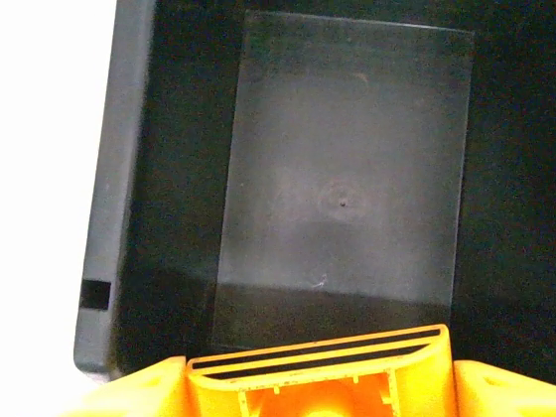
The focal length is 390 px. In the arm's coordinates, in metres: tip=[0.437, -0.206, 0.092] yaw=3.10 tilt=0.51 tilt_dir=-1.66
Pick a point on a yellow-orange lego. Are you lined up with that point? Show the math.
Yellow-orange lego: pixel (323, 397)
Spot straight below the gripper: (324, 383)
Error right in the picture ≈ 0.000 m
Error up in the picture ≈ 0.001 m
Picture right, in the arm's axes = (cos(yaw), sin(yaw)) = (cos(3.10), sin(3.10)) = (-0.999, 0.042)
Picture up, in the arm's axes = (-sin(yaw), cos(yaw)) = (-0.042, -0.999)
Move = error right * picture right + error up * picture up = 0.000 * (-0.999, 0.042) + 0.001 * (-0.042, -0.999) = (0.000, -0.001) m
Goal = tip + move = (0.437, -0.206) + (0.000, -0.001) = (0.437, -0.207) m
Length of the move = sqrt(0.000^2 + (-0.001)^2) = 0.001 m
Lined up (within 0.02 m)? 0.001 < 0.02, so yes
